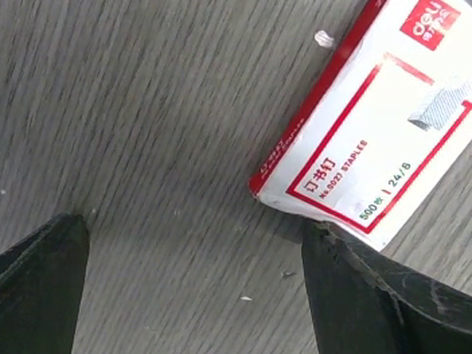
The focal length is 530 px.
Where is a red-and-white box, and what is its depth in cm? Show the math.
Pixel: (425, 65)
Edge pixels: (343, 42), (470, 139)
Span in the image = √((470 - 343)² + (139 - 42)²) = 160 px
Physical span ≈ 3.9 cm
Depth = focal length × physical span / span in the image = 530 × 3.9 / 160 = 12.9 cm
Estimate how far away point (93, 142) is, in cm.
14.2
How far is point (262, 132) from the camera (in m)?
0.141
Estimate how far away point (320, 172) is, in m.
0.135
